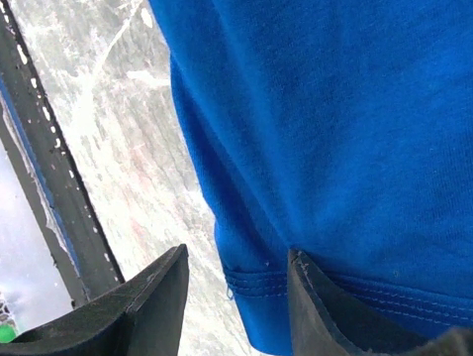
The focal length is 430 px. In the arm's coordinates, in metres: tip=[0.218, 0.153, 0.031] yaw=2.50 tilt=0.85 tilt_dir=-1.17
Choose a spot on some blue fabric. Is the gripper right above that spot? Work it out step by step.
Blue fabric: at (420, 106)
Going straight down, the gripper lands at: (244, 253)
Gap right in the image ~ 0.049 m
Gap up in the image ~ 0.059 m
Image right, in the arm's axes = (cos(yaw), sin(yaw)) = (cos(2.50), sin(2.50)) = (-0.801, 0.598)
Image up, in the arm's axes = (-sin(yaw), cos(yaw)) = (-0.598, -0.801)
Move = gap right * image right + gap up * image up = 0.049 * (-0.801, 0.598) + 0.059 * (-0.598, -0.801) = (-0.075, -0.018) m
Target = tip + move = (0.218, 0.153) + (-0.075, -0.018) = (0.143, 0.135) m
Distance to move = sqrt((-0.075)**2 + (-0.018)**2) = 0.077 m
Lined up (within 0.02 m)? 0.077 >= 0.02, so no
